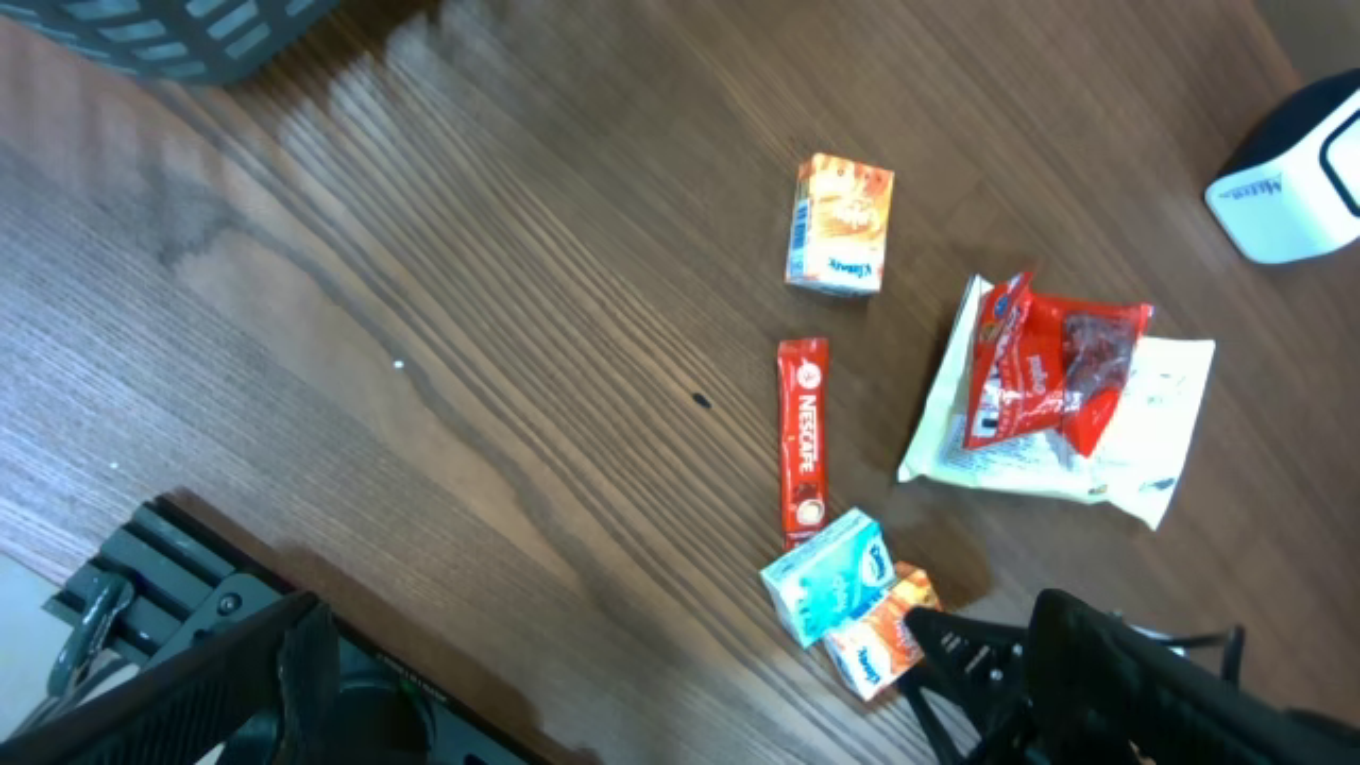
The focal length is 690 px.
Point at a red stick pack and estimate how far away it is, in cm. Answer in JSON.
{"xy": [804, 353], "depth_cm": 41.4}
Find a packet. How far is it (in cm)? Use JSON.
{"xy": [842, 200], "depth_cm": 39.8}
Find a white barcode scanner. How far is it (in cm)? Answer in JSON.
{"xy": [1282, 194], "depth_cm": 47.5}
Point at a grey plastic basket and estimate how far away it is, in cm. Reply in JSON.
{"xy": [196, 41], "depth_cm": 26.8}
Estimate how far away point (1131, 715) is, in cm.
7.3
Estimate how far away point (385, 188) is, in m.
0.352
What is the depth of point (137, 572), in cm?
31.4
